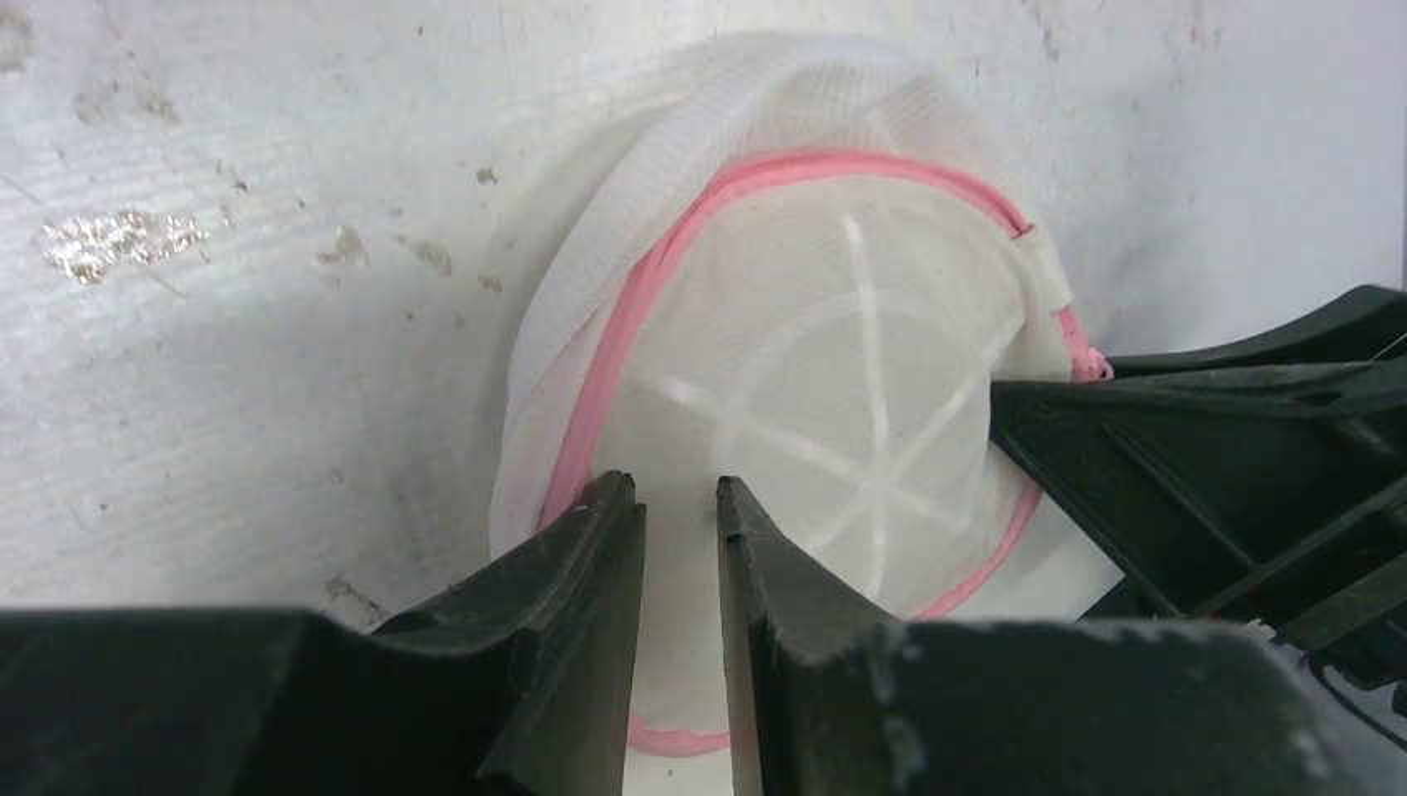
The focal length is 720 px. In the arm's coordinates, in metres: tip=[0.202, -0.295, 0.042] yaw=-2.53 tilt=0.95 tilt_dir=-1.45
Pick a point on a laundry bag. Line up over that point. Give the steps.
Laundry bag: at (803, 282)
Going straight down, the gripper lands at: (655, 481)
Error right in the picture ≈ 0.042 m
Error up in the picture ≈ 0.045 m
Picture right, in the arm's axes = (cos(yaw), sin(yaw)) = (cos(-2.53), sin(-2.53)) = (-0.819, -0.574)
Picture up, in the arm's axes = (-sin(yaw), cos(yaw)) = (0.574, -0.819)
Move = error right · picture right + error up · picture up = 0.042 · (-0.819, -0.574) + 0.045 · (0.574, -0.819) = (-0.009, -0.061) m
Target = tip + move = (0.202, -0.295) + (-0.009, -0.061) = (0.193, -0.356) m
Length of the move = √((-0.009)² + (-0.061)²) = 0.062 m
Lined up to begin with (within 0.02 m)? 0.062 ≥ 0.02, so no
